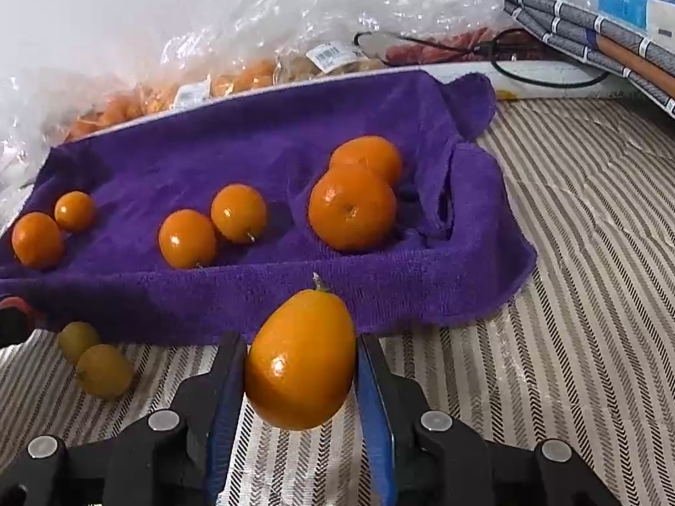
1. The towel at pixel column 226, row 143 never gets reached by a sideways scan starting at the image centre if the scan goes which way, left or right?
right
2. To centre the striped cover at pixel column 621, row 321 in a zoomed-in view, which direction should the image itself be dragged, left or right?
left
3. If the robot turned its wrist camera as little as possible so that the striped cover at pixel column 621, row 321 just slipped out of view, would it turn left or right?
left
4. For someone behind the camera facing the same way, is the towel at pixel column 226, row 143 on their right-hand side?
no
